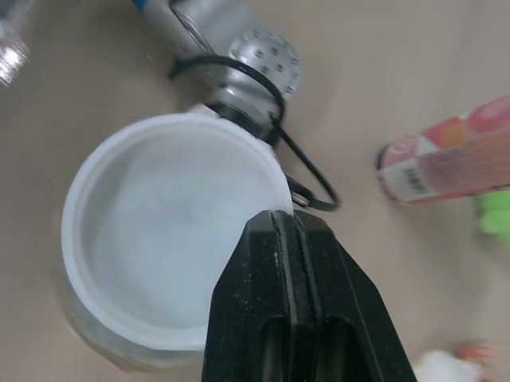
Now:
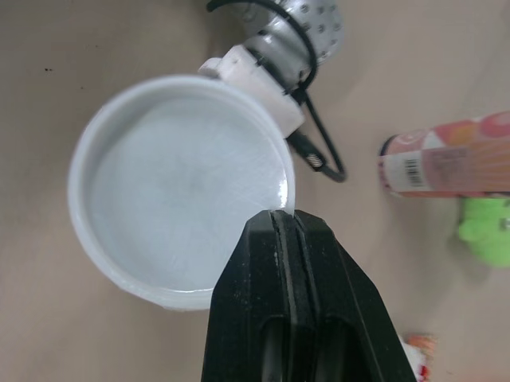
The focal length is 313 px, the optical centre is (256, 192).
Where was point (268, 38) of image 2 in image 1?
[230, 89]
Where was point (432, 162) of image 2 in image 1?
[431, 167]
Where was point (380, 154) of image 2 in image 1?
[377, 168]
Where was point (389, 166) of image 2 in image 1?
[389, 179]
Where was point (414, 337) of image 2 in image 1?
[467, 348]
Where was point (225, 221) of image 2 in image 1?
hidden
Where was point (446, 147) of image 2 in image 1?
[441, 150]
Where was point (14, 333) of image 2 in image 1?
out of view
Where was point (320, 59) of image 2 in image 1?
[286, 94]
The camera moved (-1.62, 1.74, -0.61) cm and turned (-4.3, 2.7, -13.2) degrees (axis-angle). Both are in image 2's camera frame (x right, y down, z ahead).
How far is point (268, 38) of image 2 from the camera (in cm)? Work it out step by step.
In image 1: (230, 89)
Lens distortion: small
With the camera's turn undone = (230, 89) rotated by (4.3, -2.7, 13.2) degrees = (242, 57)
Parallax in x = 242 − 268 = -26 px
Pixels from centre = 242 − 256 = -14 px
Depth = (focal length × move right − pixels from centre × move ahead) ÷ parallax = (313 × (-1.62) − (-14) × (-0.61)) ÷ (-26) = (-507.06 − 8.54) ÷ (-26) = -515.6 ÷ (-26) = 19.8 cm
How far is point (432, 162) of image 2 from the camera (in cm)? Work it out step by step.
In image 1: (431, 167)
Lens distortion: small
With the camera's turn undone = (431, 167) rotated by (4.3, -2.7, 13.2) degrees = (417, 183)
Parallax in y = 183 − 162 = 21 px
Pixels from centre = 183 − 192 = -9 px
Depth = (focal length × move down − pixels from centre × move ahead) ÷ parallax = (313 × 1.74 − (-9) × (-0.61)) ÷ 21 = (544.62 − 5.49) ÷ 21 = 539.13 ÷ 21 = 25.7 cm
